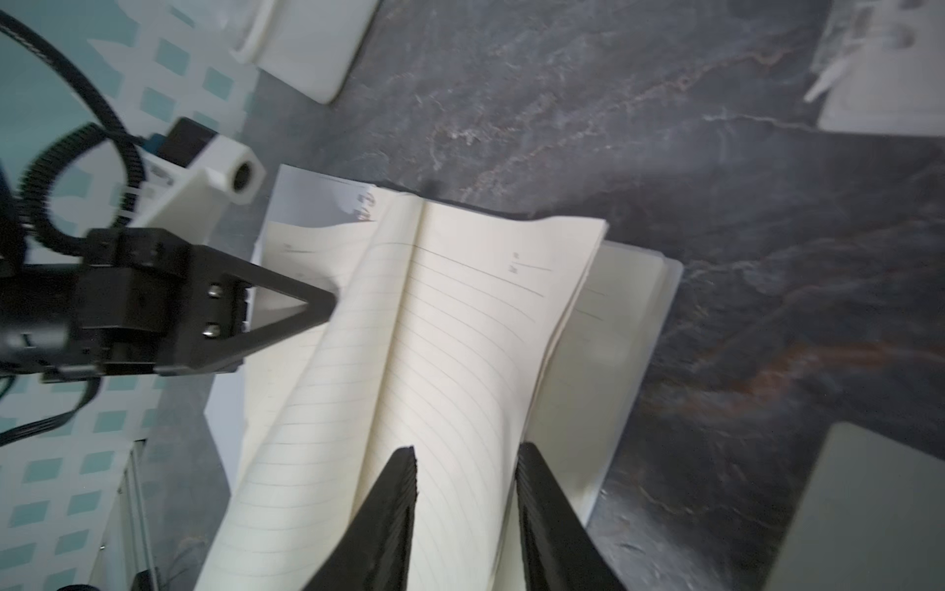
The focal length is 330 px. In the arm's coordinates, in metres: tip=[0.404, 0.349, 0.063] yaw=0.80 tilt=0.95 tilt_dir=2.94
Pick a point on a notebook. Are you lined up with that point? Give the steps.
Notebook: pixel (421, 370)
Where the gripper would land if lowered vertically: (539, 453)
Gap right in the image ≈ -0.064 m
Gap up in the image ≈ 0.031 m
Image right, in the arm's axes = (cos(yaw), sin(yaw)) = (cos(0.80), sin(0.80)) = (0.697, 0.717)
Image up, in the arm's axes = (-sin(yaw), cos(yaw)) = (-0.717, 0.697)
Move = gap right · image right + gap up · image up = -0.064 · (0.697, 0.717) + 0.031 · (-0.717, 0.697) = (-0.067, -0.024) m
Target = tip + move = (0.404, 0.349) + (-0.067, -0.024) = (0.337, 0.325) m
Distance to move = √((-0.067)² + (-0.024)²) = 0.071 m
Lined up (within 0.02 m)? 0.071 ≥ 0.02, so no
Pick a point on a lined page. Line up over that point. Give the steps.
Lined page: pixel (496, 274)
Where the gripper would land if lowered vertically: (539, 453)
Gap right in the image ≈ -0.017 m
Gap up in the image ≈ 0.073 m
Image right, in the arm's axes = (cos(yaw), sin(yaw)) = (cos(0.80), sin(0.80)) = (0.697, 0.717)
Image up, in the arm's axes = (-sin(yaw), cos(yaw)) = (-0.717, 0.697)
Move = gap right · image right + gap up · image up = -0.017 · (0.697, 0.717) + 0.073 · (-0.717, 0.697) = (-0.064, 0.039) m
Target = tip + move = (0.404, 0.349) + (-0.064, 0.039) = (0.340, 0.388) m
Distance to move = √((-0.064)² + 0.039²) = 0.075 m
Lined up to begin with (within 0.02 m)? 0.075 ≥ 0.02, so no
